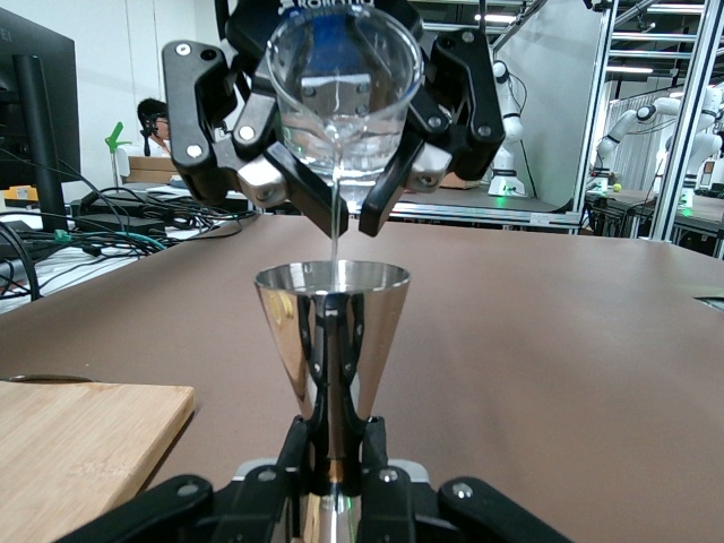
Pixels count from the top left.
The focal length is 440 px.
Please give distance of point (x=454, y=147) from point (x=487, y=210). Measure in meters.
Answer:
1.734 m
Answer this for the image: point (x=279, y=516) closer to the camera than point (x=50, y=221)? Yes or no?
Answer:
Yes
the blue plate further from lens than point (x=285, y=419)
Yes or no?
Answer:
Not in frame
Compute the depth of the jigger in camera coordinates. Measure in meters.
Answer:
0.114 m
